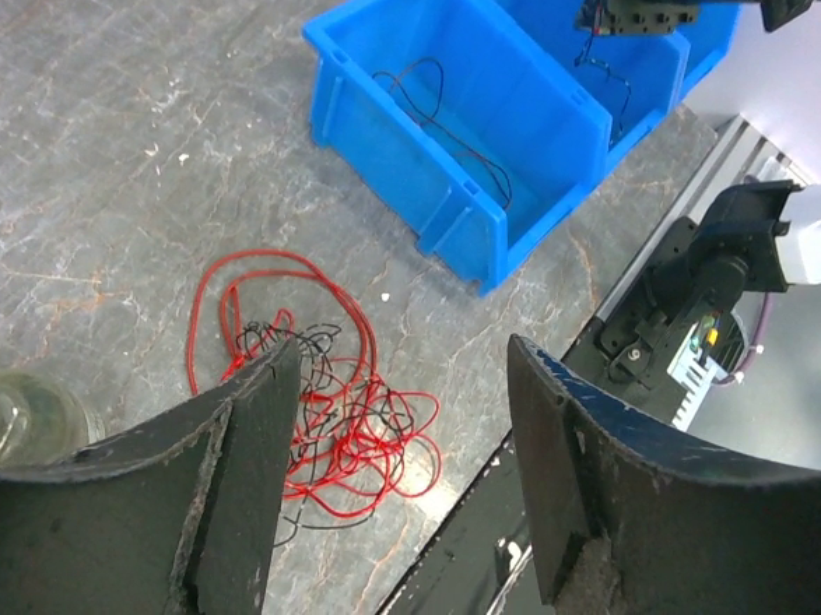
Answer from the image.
Q1. Is the fingertip distance to the bottle shorter than 0.09 m? Write 1 for yes and 0 for no.
A1. 0

